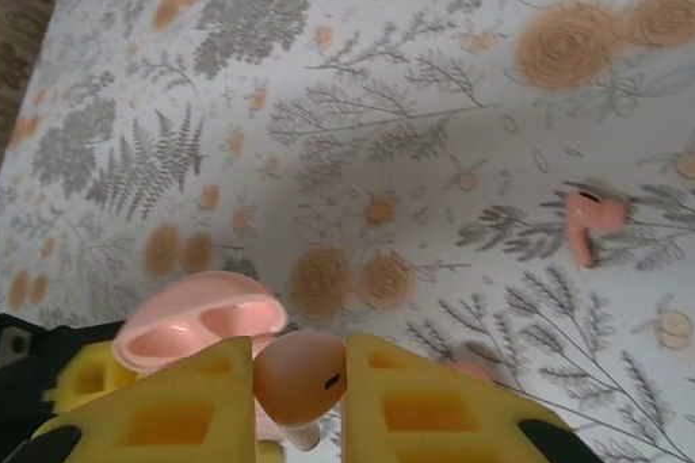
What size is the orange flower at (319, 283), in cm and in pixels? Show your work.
Physical span ≈ 3.9 cm
Endpoints: (319, 249), (319, 321)
Span in pixels = 321 - 249 = 72 px
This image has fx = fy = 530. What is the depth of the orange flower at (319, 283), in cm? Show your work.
Distance = focal length * physical span / span in pixels = 530 * 3.9 / 72 = 28.7 cm
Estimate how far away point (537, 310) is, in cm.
21.9
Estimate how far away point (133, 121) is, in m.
0.475
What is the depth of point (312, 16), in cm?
36.8
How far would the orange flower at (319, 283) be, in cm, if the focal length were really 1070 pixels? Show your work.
Distance = focal length * physical span / span in pixels = 1070 * 3.9 / 72 = 58.0 cm
